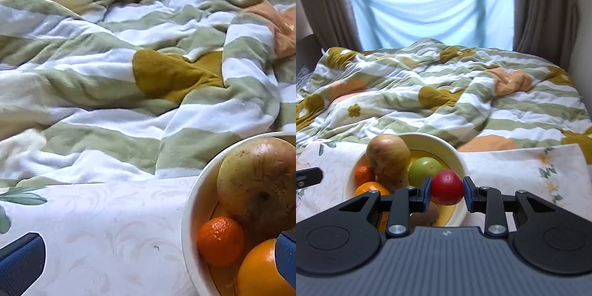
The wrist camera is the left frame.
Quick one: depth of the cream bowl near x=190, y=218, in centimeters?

It's 25.5 centimeters away.

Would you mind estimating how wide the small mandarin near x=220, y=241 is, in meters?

Roughly 0.034 meters.

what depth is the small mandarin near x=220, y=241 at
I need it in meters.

It's 0.242 meters away.

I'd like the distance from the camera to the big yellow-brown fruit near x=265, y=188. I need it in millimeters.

I'd estimate 240 millimeters.

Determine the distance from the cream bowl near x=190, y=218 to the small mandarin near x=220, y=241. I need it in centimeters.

Looks like 2.7 centimeters.

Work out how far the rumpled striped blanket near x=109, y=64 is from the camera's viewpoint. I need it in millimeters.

It's 655 millimeters away.

